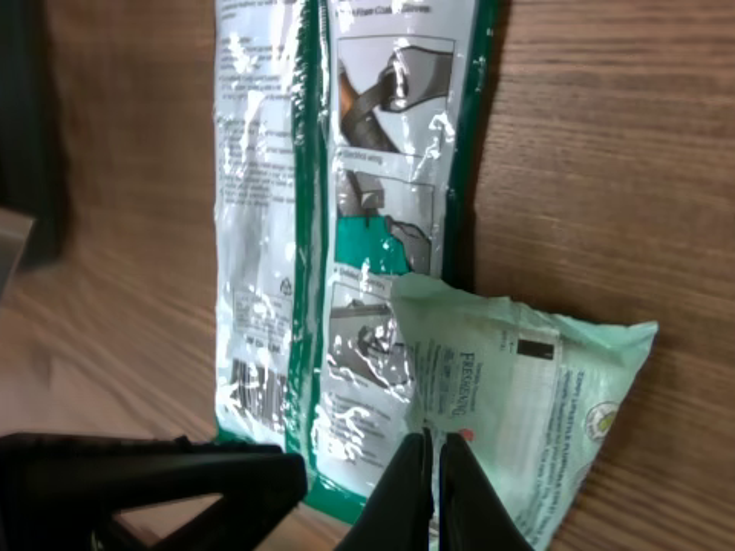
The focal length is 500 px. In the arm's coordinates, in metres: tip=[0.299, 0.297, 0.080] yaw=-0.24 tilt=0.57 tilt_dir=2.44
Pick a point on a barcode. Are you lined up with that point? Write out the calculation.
Barcode: at (261, 384)
Going straight down, the gripper lands at: (529, 369)
Gap right in the image ≈ -0.141 m
Gap up in the image ≈ -0.044 m
Image right, in the arm's axes = (cos(yaw), sin(yaw)) = (cos(-0.24), sin(-0.24)) = (0.971, -0.238)
Image up, in the arm's axes = (-sin(yaw), cos(yaw)) = (0.238, 0.971)
Move = gap right × image right + gap up × image up = -0.141 × (0.971, -0.238) + (-0.044) × (0.238, 0.971) = (-0.147, -0.009) m
Goal = tip + move = (0.299, 0.297) + (-0.147, -0.009) = (0.152, 0.288) m
Distance to move = √((-0.147)² + (-0.009)²) = 0.147 m
Lined up (within 0.02 m)? 0.147 ≥ 0.02, so no
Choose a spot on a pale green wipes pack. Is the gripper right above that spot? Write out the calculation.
Pale green wipes pack: at (525, 372)
Going straight down, the gripper lands at: (529, 369)
Gap right in the image ≈ -0.001 m
Gap up in the image ≈ -0.001 m
Image right, in the arm's axes = (cos(yaw), sin(yaw)) = (cos(-0.24), sin(-0.24)) = (0.971, -0.238)
Image up, in the arm's axes = (-sin(yaw), cos(yaw)) = (0.238, 0.971)
Move = gap right × image right + gap up × image up = -0.001 × (0.971, -0.238) + (-0.001) × (0.238, 0.971) = (-0.001, -0.001) m
Goal = tip + move = (0.299, 0.297) + (-0.001, -0.001) = (0.298, 0.296) m
Distance to move = √((-0.001)² + (-0.001)²) = 0.001 m
Lined up (within 0.02 m)? 0.001 < 0.02, so yes
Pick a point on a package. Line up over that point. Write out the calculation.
Package: at (394, 92)
Going straight down, the gripper lands at: (529, 369)
Gap right in the image ≈ -0.060 m
Gap up in the image ≈ 0.083 m
Image right, in the arm's axes = (cos(yaw), sin(yaw)) = (cos(-0.24), sin(-0.24)) = (0.971, -0.238)
Image up, in the arm's axes = (-sin(yaw), cos(yaw)) = (0.238, 0.971)
Move = gap right × image right + gap up × image up = -0.060 × (0.971, -0.238) + 0.083 × (0.238, 0.971) = (-0.039, 0.095) m
Goal = tip + move = (0.299, 0.297) + (-0.039, 0.095) = (0.260, 0.392) m
Distance to move = √((-0.039)² + 0.095²) = 0.103 m
Lined up before the move (within 0.02 m)? 0.103 ≥ 0.02, so no
